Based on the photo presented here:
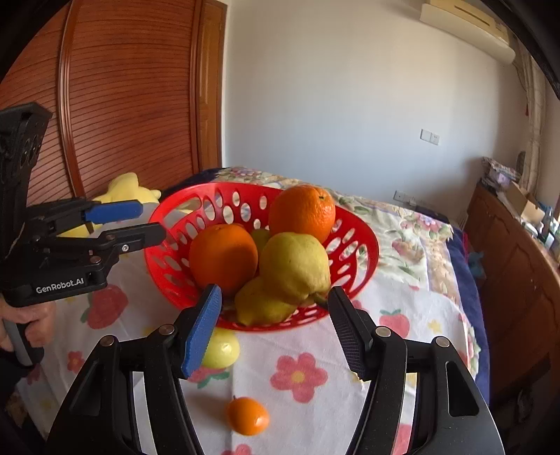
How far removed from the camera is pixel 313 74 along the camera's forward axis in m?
1.42

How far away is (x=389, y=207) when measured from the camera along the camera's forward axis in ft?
3.38

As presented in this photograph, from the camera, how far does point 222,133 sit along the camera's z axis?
6.733 ft

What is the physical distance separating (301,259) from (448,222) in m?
1.96

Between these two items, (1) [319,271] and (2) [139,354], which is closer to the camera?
(2) [139,354]

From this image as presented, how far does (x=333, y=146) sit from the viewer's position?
5.629 feet

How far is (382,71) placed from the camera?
3.854 ft

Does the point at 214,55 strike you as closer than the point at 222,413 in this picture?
No

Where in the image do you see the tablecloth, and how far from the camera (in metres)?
(423,315), 0.235 metres

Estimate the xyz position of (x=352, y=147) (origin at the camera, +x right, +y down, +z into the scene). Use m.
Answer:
(0.666, -0.710, 1.647)

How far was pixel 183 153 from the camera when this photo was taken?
3.373 ft

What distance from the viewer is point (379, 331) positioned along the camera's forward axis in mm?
72

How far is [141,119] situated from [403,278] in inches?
48.12

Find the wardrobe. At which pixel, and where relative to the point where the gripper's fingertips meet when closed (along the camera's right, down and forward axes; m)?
(129,101), offset (-0.590, -0.569, 0.483)

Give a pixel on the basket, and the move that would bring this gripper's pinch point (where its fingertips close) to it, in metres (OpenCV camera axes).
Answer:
(353, 227), offset (0.095, -0.042, 0.118)

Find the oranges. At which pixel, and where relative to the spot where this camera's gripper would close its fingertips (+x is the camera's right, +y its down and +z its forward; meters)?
[224, 257], offset (-0.050, -0.011, 0.079)

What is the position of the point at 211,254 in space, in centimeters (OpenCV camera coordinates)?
(-6.2, 2.2, 20.8)

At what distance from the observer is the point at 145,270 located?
28.0 centimetres

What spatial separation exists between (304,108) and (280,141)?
0.39m

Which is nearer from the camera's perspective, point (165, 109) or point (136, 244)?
point (136, 244)

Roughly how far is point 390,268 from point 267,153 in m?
1.66
